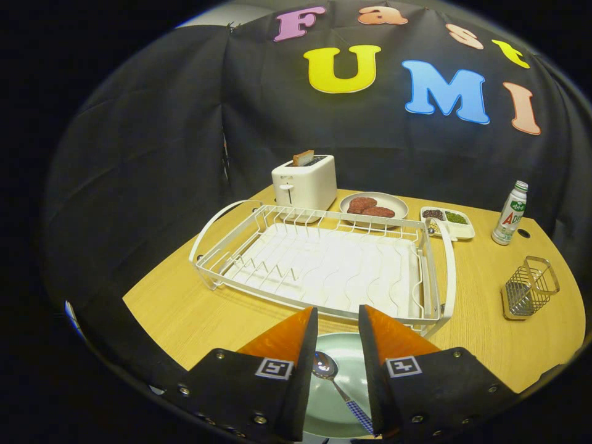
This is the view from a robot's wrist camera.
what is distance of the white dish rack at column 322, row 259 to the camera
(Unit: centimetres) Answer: 39.3 centimetres
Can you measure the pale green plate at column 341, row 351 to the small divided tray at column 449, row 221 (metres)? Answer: 0.471 metres
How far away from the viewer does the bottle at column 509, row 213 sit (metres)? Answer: 0.269 metres
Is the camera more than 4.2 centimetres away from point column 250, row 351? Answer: yes
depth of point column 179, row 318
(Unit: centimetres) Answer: 29.8 centimetres
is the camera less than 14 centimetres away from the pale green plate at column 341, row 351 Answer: no
